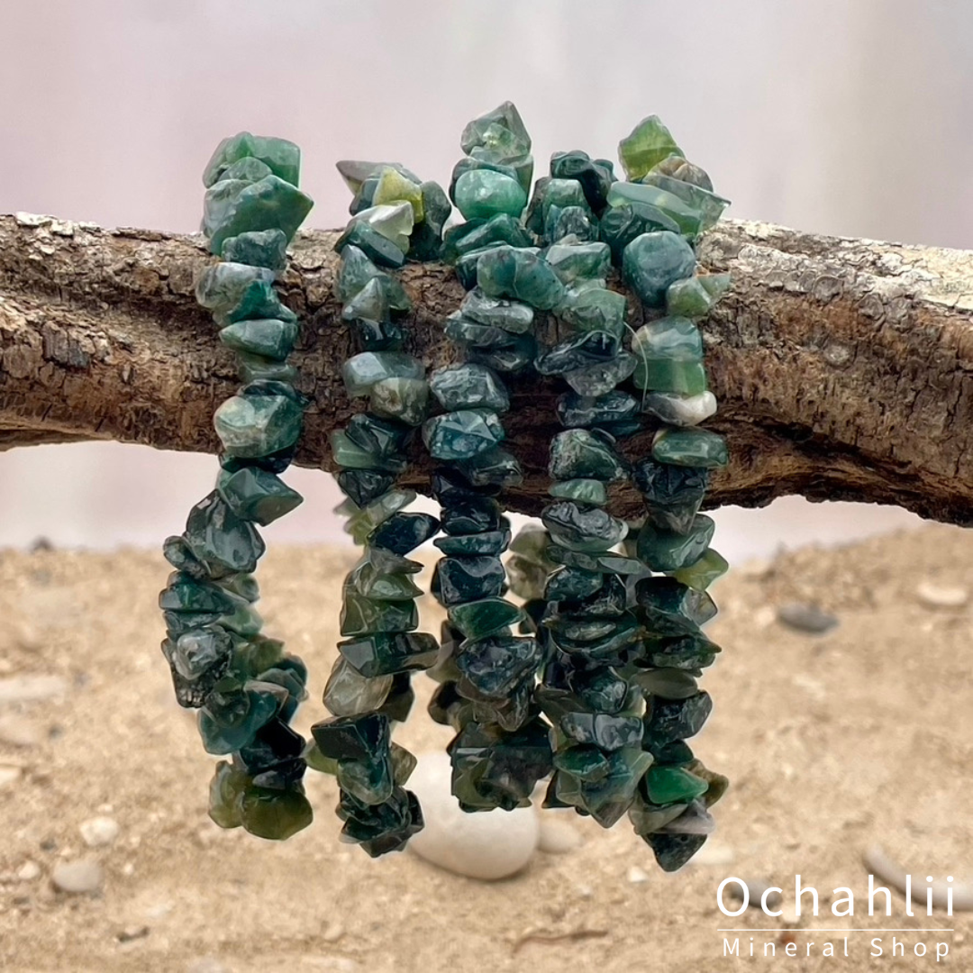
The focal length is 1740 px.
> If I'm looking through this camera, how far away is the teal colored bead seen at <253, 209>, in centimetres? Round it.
Its depth is about 17 centimetres.
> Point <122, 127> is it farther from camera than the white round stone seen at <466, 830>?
yes
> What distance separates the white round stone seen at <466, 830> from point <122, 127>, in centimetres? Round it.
They're about 15 centimetres apart.
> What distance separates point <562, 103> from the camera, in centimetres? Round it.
Its depth is about 32 centimetres.
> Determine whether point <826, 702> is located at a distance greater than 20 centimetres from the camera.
yes
